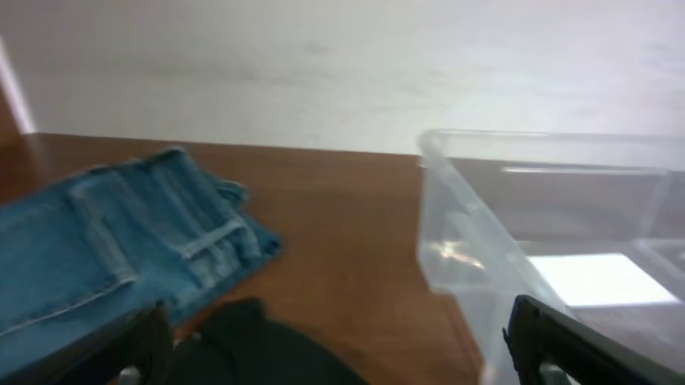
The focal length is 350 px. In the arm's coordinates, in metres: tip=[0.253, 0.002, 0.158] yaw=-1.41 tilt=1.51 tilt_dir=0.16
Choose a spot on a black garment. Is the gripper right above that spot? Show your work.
Black garment: at (243, 351)
Spot straight below the gripper: below the picture
Gap right in the picture ≈ -0.066 m
Gap up in the picture ≈ 0.105 m
Picture right, in the arm's axes = (cos(yaw), sin(yaw)) = (cos(-1.41), sin(-1.41)) = (0.160, -0.987)
Picture up, in the arm's axes = (-sin(yaw), cos(yaw)) = (0.987, 0.160)
Move = gap right * picture right + gap up * picture up = -0.066 * (0.160, -0.987) + 0.105 * (0.987, 0.160) = (0.093, 0.082) m
Goal = tip + move = (0.253, 0.002) + (0.093, 0.082) = (0.346, 0.084) m
Distance to move = sqrt(0.093^2 + 0.082^2) = 0.124 m
Lined up (within 0.02 m)? 0.124 >= 0.02, so no
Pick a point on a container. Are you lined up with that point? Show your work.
Container: at (552, 208)
Spot straight below the gripper: below the picture
Gap right in the picture ≈ 0.244 m
Gap up in the picture ≈ 0.267 m
Picture right, in the arm's axes = (cos(yaw), sin(yaw)) = (cos(-1.41), sin(-1.41)) = (0.160, -0.987)
Picture up, in the arm's axes = (-sin(yaw), cos(yaw)) = (0.987, 0.160)
Move = gap right * picture right + gap up * picture up = 0.244 * (0.160, -0.987) + 0.267 * (0.987, 0.160) = (0.303, -0.198) m
Goal = tip + move = (0.253, 0.002) + (0.303, -0.198) = (0.556, -0.196) m
Distance to move = sqrt(0.303^2 + (-0.198)^2) = 0.362 m
Lined up (within 0.02 m)? 0.362 >= 0.02, so no
